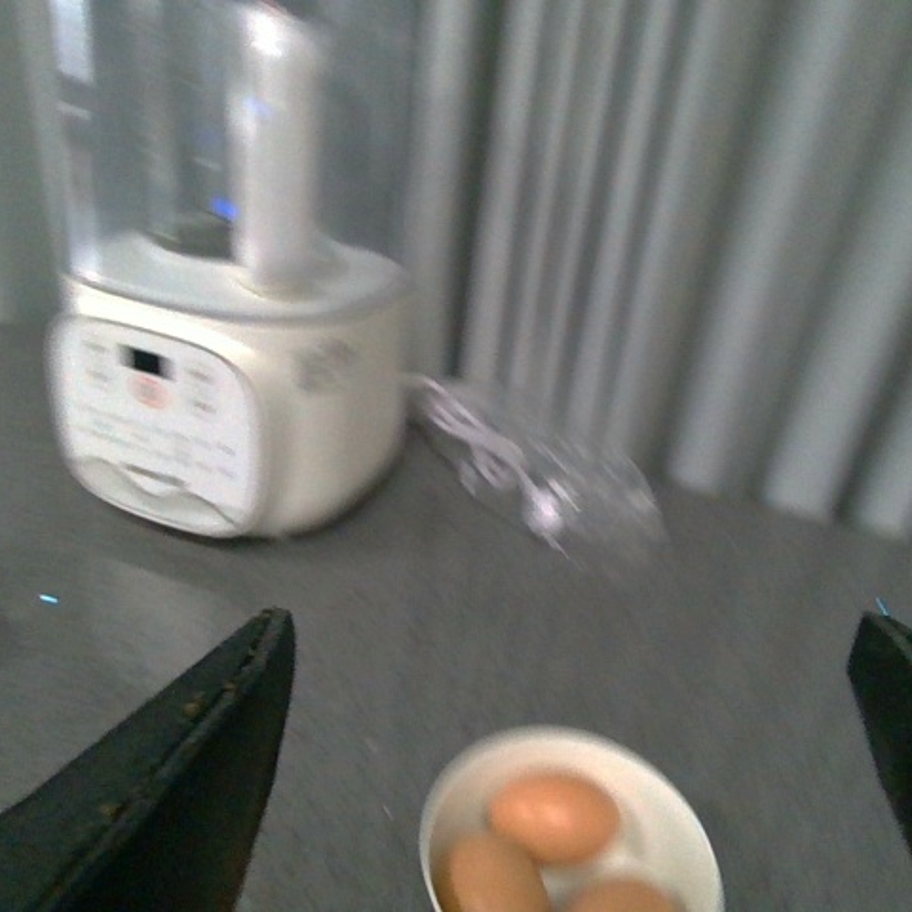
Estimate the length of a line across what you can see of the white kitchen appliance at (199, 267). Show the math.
Physical size ≈ 22.0 cm
Opposite edges: (71, 267), (402, 269)
Apparent size = √((402 − 71)² + (269 − 267)²) = 331 px
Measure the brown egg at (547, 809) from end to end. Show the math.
Physical size ≈ 4.6 cm
Opposite edges: (512, 782), (601, 850)
Apparent size = √((601 − 512)² + (850 − 782)²) = 112 px
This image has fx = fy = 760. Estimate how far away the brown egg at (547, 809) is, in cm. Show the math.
Depth = focal length × physical size / apparent size = 760 × 4.6 / 112 = 31.2 cm
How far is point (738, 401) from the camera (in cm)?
67.6
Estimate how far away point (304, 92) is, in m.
0.404
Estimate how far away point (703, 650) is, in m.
0.503
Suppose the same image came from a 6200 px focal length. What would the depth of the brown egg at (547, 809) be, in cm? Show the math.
Depth = focal length × physical size / apparent size = 6200 × 4.6 / 112 = 254.6 cm
